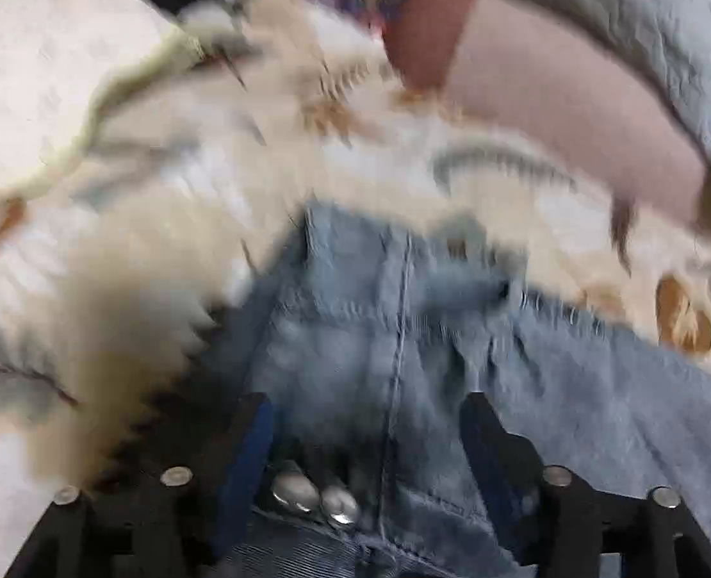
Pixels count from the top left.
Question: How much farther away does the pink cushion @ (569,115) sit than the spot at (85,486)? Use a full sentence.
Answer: The additional distance from the camera to the pink cushion @ (569,115), beyond the spot at (85,486), is 30.4 centimetres.

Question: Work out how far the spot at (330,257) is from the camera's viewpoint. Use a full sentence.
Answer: The depth of the spot at (330,257) is 23.1 centimetres.

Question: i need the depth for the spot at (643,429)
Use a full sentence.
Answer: Seen from the camera, the spot at (643,429) lies at a depth of 20.7 centimetres.

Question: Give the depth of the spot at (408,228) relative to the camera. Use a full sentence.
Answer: From the lens, the spot at (408,228) is about 28.1 centimetres away.

